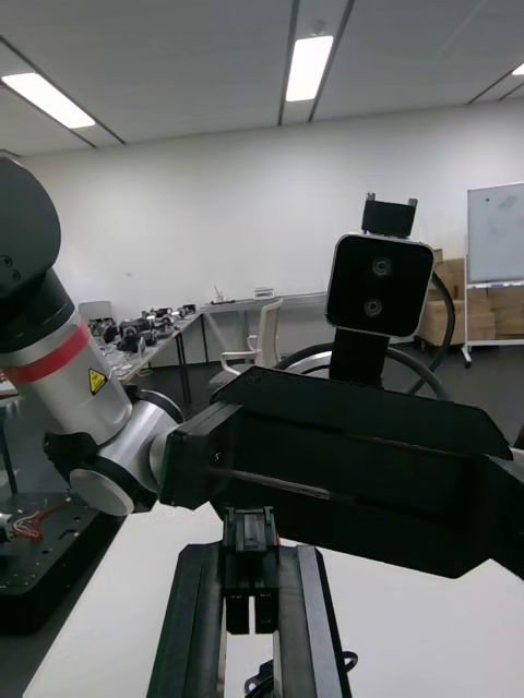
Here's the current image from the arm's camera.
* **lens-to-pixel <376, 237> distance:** 0.6 ft
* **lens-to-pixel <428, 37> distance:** 10.4 ft
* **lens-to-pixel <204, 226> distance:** 16.0 ft
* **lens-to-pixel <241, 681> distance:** 1.8 ft
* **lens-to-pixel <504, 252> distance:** 13.0 ft
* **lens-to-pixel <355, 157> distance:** 15.2 ft
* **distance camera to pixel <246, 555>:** 0.3 ft
